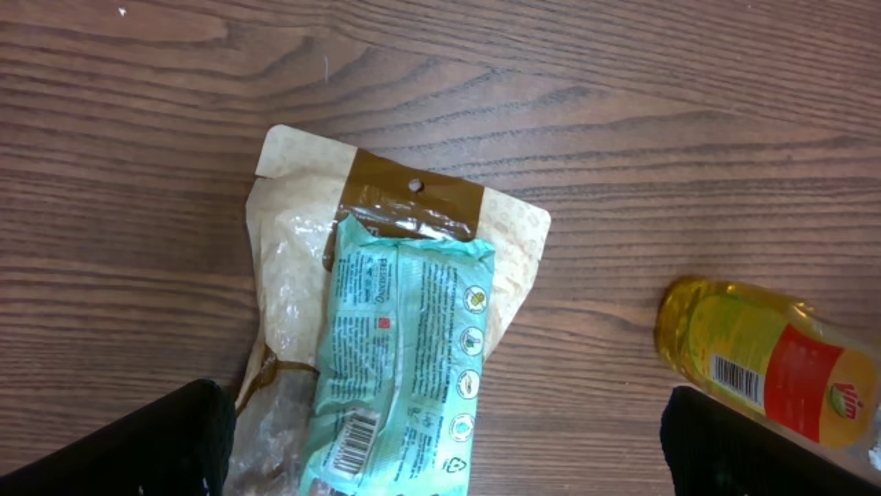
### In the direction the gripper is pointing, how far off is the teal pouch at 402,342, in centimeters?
9.1 centimeters

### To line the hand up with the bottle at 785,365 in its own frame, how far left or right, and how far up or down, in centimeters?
15.4 centimeters to the right, 6.2 centimeters down

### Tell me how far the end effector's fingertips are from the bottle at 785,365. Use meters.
0.187 meters

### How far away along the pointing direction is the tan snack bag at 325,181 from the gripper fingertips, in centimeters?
13.5 centimeters

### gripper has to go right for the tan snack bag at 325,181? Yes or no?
no

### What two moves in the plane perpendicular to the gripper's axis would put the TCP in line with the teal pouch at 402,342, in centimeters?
1.7 centimeters to the left, 5.3 centimeters down

